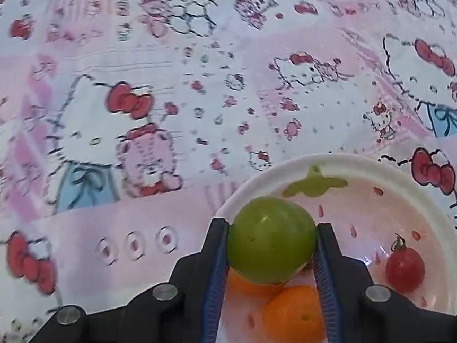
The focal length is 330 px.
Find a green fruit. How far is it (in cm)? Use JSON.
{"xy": [272, 235], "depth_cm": 10.1}
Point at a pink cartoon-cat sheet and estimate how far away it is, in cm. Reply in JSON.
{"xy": [142, 65], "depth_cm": 28.0}
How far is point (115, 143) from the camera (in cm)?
22.7
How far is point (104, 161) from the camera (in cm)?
21.5
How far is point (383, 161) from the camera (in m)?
0.255
